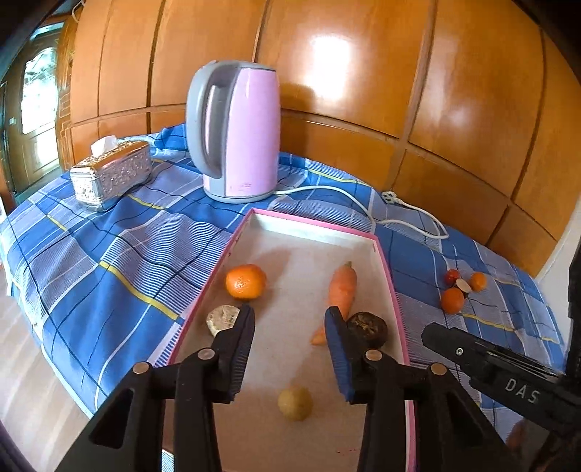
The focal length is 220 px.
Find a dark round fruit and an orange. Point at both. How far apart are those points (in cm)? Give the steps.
Dark round fruit: at (368, 326), depth ≈ 18.8 cm
Orange: at (245, 281), depth ≈ 19.9 cm
Difference in the image plane ≈ 12.0 cm
Depth difference = 19.9 - 18.8 = 1.1 cm
Straight-line distance = sqrt(difference in the image plane^2 + depth difference^2) = sqrt(12.0^2 + 1.1^2) = 12.1 cm
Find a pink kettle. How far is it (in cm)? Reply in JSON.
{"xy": [232, 105], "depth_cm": 26.5}
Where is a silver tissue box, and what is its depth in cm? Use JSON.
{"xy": [112, 171], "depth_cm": 29.8}
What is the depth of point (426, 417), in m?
0.047
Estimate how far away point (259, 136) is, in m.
0.313
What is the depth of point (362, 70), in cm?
34.8
